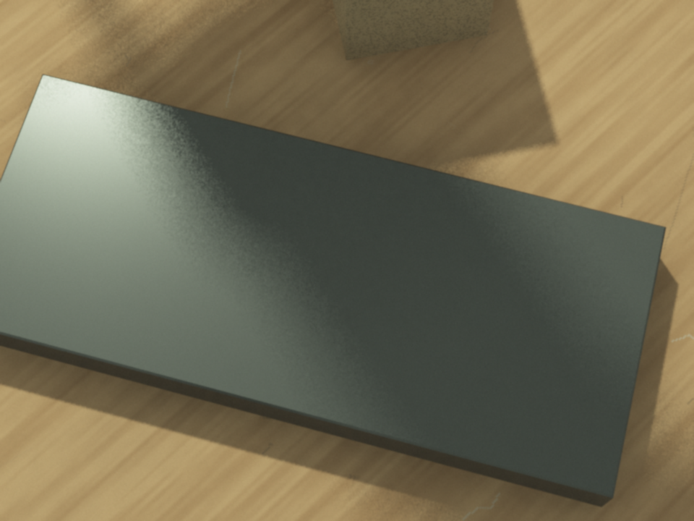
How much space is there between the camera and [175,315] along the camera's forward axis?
454mm

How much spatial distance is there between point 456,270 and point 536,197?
0.043 meters

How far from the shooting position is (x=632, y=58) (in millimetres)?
516

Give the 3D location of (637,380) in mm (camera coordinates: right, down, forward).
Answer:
(112, 46, 468)

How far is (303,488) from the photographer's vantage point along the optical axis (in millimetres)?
454

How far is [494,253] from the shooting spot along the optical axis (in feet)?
1.515

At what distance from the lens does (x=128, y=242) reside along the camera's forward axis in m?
0.464

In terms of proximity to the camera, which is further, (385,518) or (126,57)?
(126,57)

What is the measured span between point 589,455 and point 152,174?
196 mm

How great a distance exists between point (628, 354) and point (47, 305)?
0.709 feet

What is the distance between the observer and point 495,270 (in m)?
0.459

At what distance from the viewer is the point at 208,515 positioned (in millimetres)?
451

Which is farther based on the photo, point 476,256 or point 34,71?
point 34,71

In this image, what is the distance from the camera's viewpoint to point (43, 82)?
487 millimetres

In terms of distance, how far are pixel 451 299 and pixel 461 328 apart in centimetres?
1.2

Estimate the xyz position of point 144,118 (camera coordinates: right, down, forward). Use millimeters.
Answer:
(-80, -56, 481)
